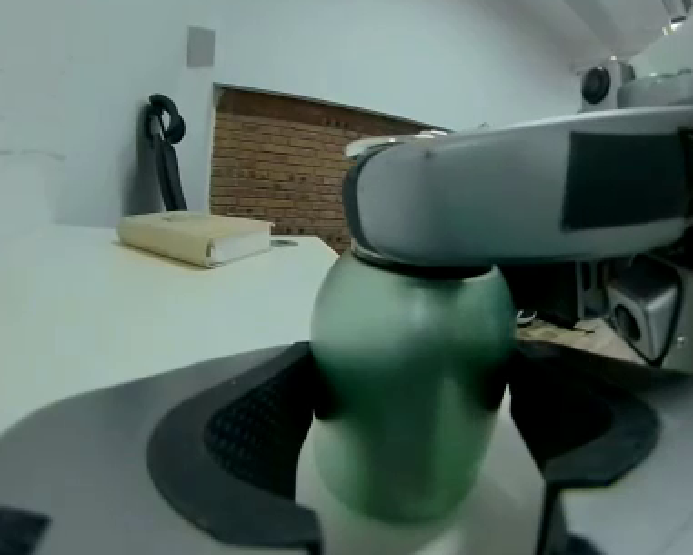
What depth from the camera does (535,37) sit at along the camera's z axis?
1.831 m

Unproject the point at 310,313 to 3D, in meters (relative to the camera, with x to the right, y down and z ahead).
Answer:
(-0.036, 0.036, 0.287)

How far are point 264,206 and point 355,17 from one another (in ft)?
4.862

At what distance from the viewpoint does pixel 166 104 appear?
84.2 centimetres

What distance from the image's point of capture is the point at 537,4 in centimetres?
154.9

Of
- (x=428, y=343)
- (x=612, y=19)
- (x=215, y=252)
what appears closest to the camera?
(x=428, y=343)

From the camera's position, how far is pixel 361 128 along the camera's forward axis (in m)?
1.834

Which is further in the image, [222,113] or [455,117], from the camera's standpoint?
[455,117]

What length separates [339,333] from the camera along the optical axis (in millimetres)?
76

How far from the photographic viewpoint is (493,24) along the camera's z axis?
165.8 centimetres

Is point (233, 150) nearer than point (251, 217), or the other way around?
point (233, 150)

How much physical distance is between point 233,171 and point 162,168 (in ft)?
3.054

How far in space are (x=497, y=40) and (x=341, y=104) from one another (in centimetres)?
183.8

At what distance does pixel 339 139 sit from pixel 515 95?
193.1cm

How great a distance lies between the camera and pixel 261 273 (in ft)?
1.266

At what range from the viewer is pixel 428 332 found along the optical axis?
0.212 feet

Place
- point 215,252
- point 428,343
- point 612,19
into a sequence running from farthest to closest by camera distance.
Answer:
point 612,19 → point 215,252 → point 428,343

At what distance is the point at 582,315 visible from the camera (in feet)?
0.349

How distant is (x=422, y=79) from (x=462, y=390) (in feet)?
7.538

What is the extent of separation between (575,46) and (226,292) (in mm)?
4639

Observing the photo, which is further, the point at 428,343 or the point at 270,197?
the point at 270,197

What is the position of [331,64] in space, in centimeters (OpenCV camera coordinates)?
(-16.5, -137.2, 148.7)

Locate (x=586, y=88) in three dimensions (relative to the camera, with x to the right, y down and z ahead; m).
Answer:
(0.105, -0.080, 0.072)
